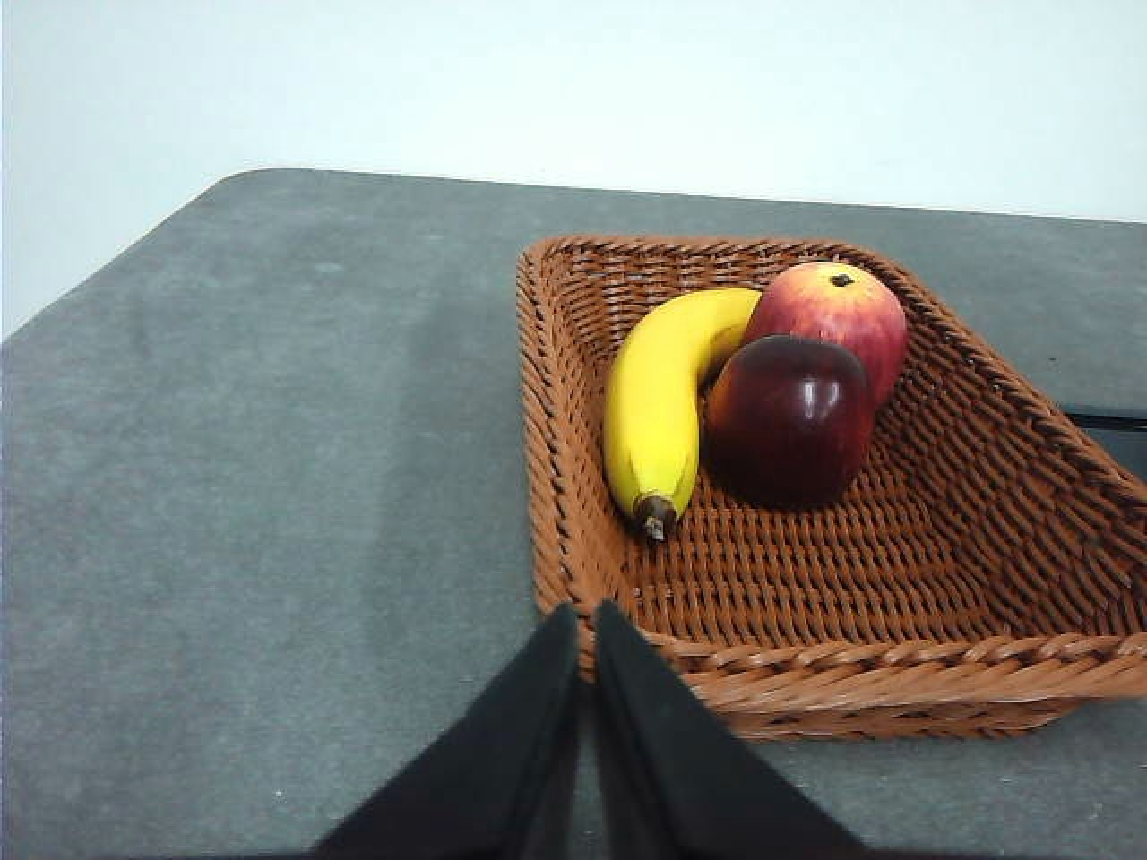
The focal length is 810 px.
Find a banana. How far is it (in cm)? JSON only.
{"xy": [658, 398], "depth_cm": 31.4}
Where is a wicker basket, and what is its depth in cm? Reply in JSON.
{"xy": [556, 468], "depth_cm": 24.5}
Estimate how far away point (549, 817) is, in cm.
9.3
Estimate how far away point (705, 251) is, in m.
0.429
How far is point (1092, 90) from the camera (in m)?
0.668
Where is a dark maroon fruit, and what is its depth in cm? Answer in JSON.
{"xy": [789, 418], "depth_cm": 29.8}
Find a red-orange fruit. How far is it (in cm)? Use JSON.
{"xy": [836, 307], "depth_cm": 34.1}
